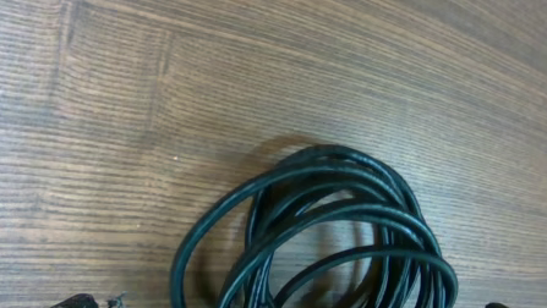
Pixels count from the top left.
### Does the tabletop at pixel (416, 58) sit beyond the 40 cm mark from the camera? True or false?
false

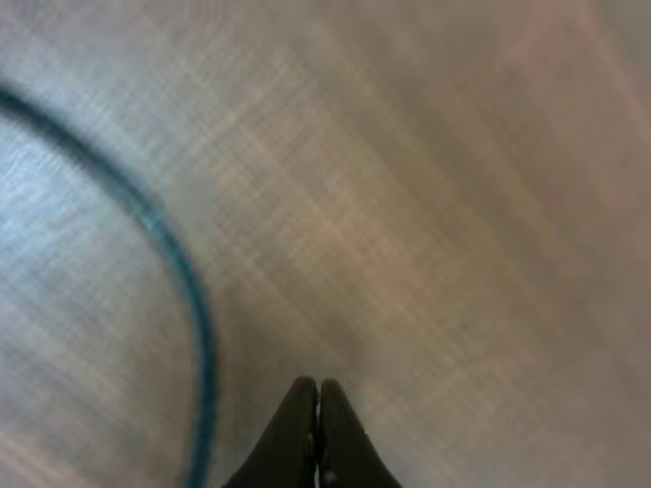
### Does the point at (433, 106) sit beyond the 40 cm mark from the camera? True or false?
false

